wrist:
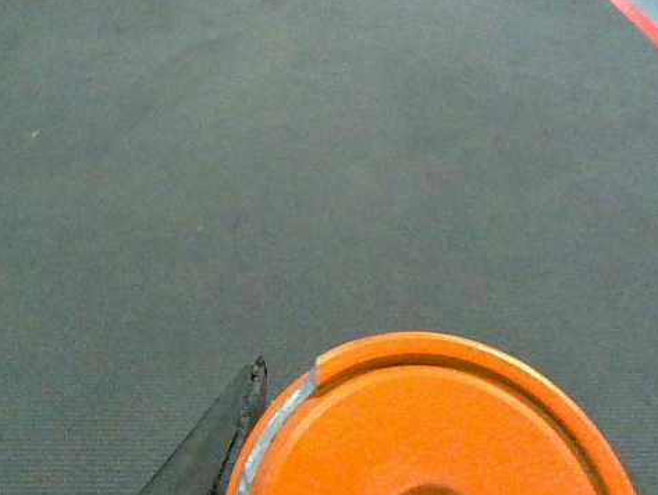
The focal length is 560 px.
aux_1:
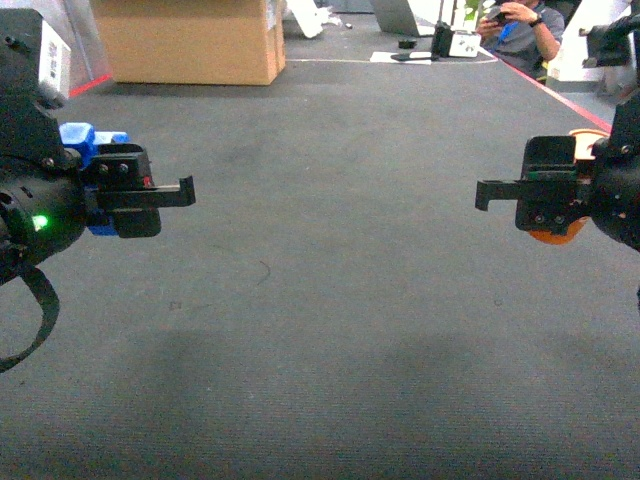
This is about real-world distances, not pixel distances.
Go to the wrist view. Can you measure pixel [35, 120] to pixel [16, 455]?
30.7 cm
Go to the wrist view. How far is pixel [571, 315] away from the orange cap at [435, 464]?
30.0 cm
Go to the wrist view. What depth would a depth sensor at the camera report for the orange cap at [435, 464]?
6.4 cm
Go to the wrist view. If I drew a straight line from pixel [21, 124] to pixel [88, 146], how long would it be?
7.0 cm
